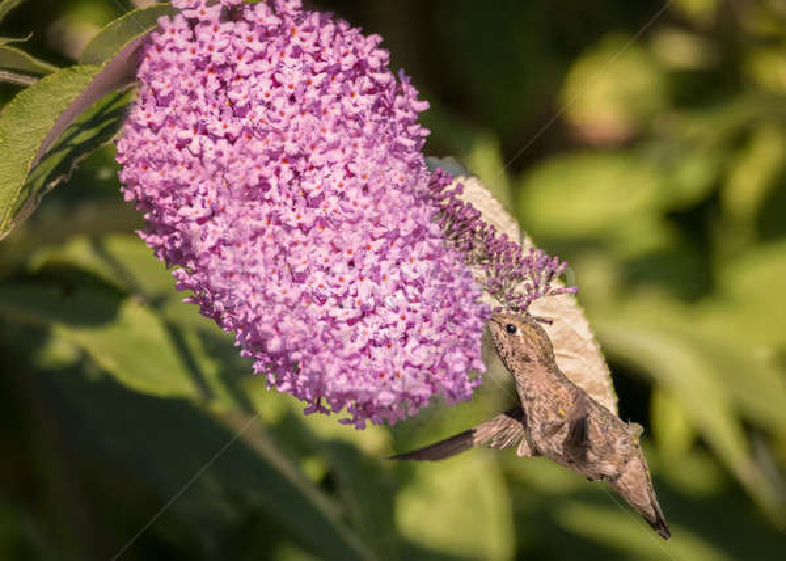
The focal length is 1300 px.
**Depth reading at the hummingbird? (in inches)**
14.7

**Looking at this photo, what's the depth of the dried brown leaf at pixel [553, 308]? (in inches)**
15.1

**In this photo, does the spot at [332, 181] lie less than 20 inches from the point the shot was taken from? Write 1 for yes and 0 for no.**
1

**How far does the dried brown leaf at pixel [553, 308] sit from the spot at [522, 342]? (in inches)**
0.6

**What distance is there between the spot at [418, 392] and the hummingbird at pixel [557, 421]? (in inches)**
1.8

**What's the camera's distance to the spot at [565, 317]? (in inches)**
15.1

